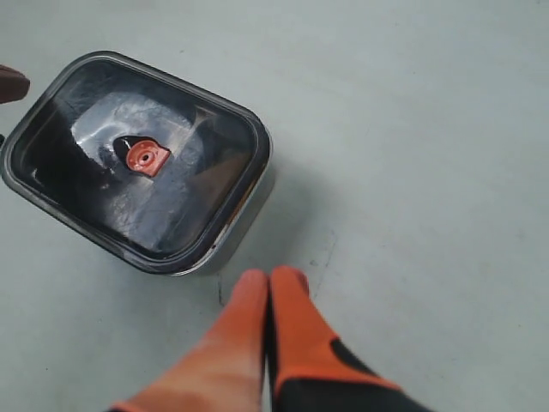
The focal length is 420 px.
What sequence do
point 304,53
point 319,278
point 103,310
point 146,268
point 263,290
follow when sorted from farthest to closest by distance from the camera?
point 304,53, point 103,310, point 319,278, point 146,268, point 263,290

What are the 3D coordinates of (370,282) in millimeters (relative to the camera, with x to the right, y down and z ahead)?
(79, 77, 344)

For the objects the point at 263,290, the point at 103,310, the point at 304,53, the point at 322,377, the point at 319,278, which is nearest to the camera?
the point at 322,377

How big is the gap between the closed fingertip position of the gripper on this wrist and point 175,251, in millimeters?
208

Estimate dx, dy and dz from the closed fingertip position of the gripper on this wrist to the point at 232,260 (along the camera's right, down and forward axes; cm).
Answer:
(-3.5, 3.4, 25.9)

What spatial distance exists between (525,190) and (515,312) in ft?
0.321

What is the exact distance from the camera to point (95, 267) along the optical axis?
409 millimetres

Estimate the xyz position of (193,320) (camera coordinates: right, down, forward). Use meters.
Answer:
(-0.069, 0.115, 0.366)

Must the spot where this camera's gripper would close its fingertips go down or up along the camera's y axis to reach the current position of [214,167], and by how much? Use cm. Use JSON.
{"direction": "up", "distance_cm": 4.8}

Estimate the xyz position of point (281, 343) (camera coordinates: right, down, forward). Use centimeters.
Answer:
(0.2, 3.0, 8.2)

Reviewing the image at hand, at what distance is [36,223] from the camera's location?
44.6cm

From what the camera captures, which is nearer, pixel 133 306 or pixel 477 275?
pixel 477 275

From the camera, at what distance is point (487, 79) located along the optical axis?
38.9 cm

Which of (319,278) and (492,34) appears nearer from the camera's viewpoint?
(319,278)

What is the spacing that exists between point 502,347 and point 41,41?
614 mm

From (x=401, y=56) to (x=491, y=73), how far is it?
0.083m

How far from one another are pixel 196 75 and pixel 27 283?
0.275 meters

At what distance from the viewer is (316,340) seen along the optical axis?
0.264 feet

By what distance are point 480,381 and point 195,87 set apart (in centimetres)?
31.7

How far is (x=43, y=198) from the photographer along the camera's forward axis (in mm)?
358

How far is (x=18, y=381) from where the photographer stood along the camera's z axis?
38.3 cm

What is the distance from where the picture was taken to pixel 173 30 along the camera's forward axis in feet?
1.676

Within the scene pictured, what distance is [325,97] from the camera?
16.67 inches

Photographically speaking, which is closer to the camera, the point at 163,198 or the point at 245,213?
the point at 163,198

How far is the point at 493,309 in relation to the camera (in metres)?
0.316

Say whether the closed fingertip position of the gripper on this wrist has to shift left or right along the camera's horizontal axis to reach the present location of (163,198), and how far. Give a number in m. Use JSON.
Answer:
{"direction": "left", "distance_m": 0.087}

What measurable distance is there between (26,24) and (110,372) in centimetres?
48.1
